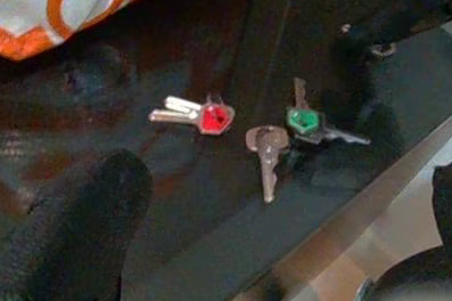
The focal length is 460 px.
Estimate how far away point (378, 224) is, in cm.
82.9
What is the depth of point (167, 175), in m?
0.276
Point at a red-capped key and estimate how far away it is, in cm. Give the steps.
Location: (212, 116)
Opposite edges: (166, 106), (231, 122)
Apparent size = √((231 - 166)² + (122 - 106)²) = 67 px
Physical size ≈ 4.4 cm
Depth = focal length × physical size / apparent size = 460 × 4.4 / 67 = 30.2 cm
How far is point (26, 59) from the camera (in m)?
0.303
